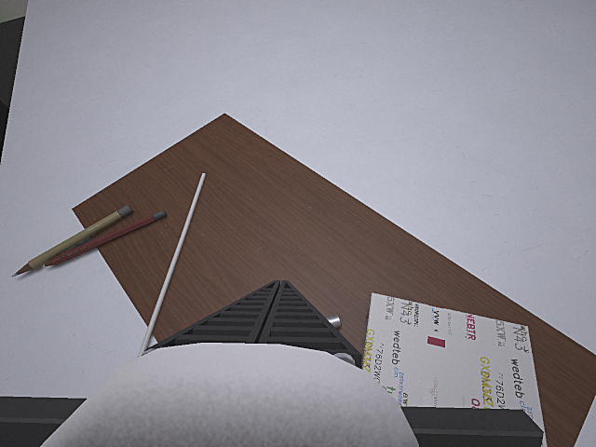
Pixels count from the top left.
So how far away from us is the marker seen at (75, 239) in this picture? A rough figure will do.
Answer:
about 318mm
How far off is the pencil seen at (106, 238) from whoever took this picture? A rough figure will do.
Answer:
about 317mm
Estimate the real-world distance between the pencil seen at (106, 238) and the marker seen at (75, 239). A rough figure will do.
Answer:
about 36mm
